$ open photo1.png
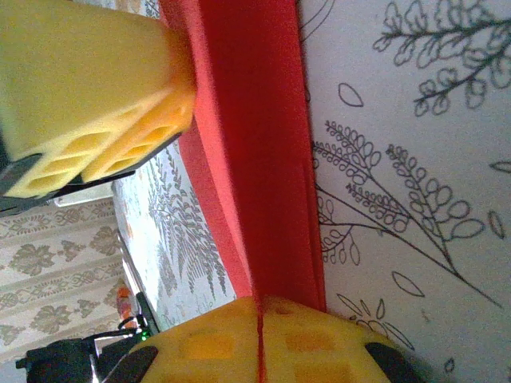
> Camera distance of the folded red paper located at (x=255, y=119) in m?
0.073 m, roughly.
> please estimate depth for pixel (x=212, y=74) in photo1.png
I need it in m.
Pixel (x=212, y=74) in photo1.png sits about 0.072 m away.
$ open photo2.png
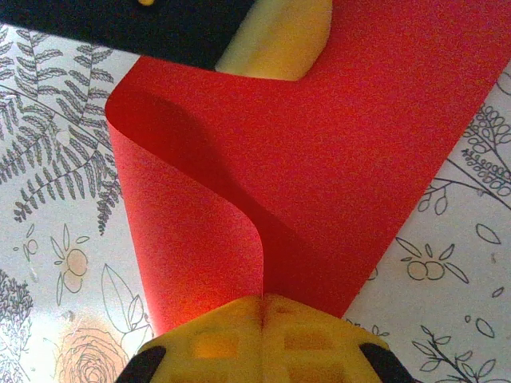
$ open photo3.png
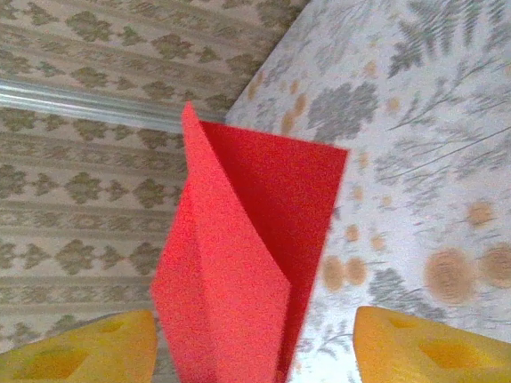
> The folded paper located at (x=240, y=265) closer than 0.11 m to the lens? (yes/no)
no
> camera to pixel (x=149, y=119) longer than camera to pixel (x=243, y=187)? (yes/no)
yes
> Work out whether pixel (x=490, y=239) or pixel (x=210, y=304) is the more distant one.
pixel (x=490, y=239)
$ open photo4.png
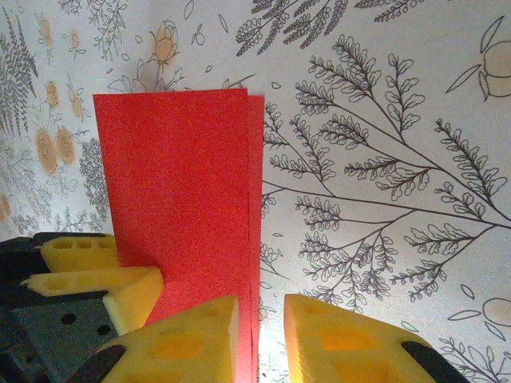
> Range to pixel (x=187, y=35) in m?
Maybe 0.139 m.
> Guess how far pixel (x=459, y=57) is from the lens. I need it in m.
Approximately 0.082 m.
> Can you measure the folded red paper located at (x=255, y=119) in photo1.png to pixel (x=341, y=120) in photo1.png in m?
That's roughly 0.020 m.
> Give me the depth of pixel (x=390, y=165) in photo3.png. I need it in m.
Roughly 0.330 m.
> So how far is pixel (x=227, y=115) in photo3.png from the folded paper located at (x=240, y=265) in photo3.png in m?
Just about 0.683 m.
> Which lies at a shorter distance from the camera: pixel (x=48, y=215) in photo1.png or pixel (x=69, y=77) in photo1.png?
Pixel (x=69, y=77) in photo1.png is the nearer one.
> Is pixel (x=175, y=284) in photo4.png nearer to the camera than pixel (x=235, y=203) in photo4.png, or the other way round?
pixel (x=235, y=203) in photo4.png
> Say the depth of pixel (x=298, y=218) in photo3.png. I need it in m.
It's 0.150 m away.
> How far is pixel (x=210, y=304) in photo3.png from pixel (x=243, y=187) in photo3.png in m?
Just about 0.059 m.
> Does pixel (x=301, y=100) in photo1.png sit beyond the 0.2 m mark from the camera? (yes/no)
no
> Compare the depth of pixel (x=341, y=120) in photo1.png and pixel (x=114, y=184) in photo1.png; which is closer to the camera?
Pixel (x=341, y=120) in photo1.png is in front.
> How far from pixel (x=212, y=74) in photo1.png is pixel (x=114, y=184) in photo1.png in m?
My estimate is 0.465 m.
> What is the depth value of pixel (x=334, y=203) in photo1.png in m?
The depth is 0.070 m.
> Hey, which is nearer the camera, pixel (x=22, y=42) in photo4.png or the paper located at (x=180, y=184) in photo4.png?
I'd say the paper located at (x=180, y=184) in photo4.png.
